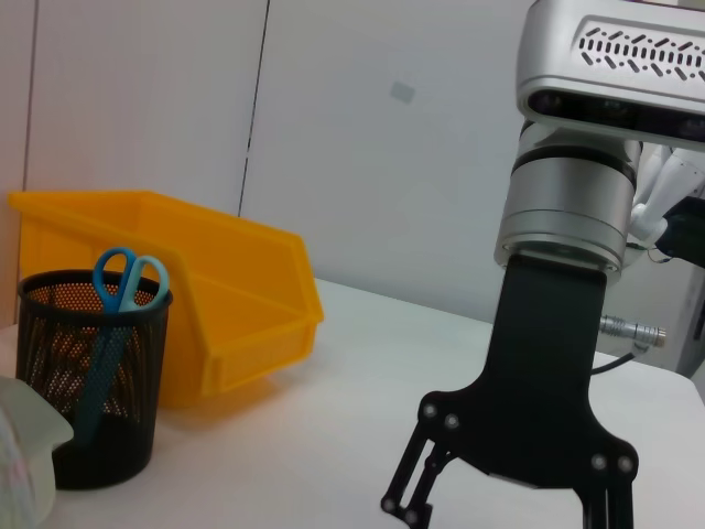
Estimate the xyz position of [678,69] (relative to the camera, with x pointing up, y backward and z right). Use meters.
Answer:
(0.060, -0.206, 0.101)

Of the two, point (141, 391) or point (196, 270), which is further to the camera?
point (196, 270)

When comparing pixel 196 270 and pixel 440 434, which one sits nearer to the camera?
pixel 440 434

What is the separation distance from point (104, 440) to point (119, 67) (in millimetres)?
373

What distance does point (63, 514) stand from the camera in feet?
1.136

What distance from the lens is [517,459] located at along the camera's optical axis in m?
0.253

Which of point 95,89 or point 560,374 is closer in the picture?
point 560,374

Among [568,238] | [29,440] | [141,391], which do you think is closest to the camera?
[568,238]

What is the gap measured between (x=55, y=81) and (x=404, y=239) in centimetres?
47.3

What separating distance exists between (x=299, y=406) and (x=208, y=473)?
0.119m

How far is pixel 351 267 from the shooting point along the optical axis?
35.51 inches

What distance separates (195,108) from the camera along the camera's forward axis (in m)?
0.752

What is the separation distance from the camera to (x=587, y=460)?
9.80 inches

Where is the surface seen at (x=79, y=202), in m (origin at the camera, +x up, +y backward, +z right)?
(0.053, -0.552, -0.217)

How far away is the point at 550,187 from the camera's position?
0.852ft

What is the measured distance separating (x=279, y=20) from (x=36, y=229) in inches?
18.54

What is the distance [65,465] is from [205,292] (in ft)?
0.810

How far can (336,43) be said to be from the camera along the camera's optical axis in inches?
33.20

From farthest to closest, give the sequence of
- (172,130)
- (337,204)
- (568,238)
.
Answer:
1. (337,204)
2. (172,130)
3. (568,238)

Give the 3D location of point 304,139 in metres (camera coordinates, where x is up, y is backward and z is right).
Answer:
(0.167, -0.877, -0.053)

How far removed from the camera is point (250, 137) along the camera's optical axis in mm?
888

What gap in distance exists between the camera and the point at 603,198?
0.256 metres

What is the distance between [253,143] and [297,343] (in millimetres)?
447
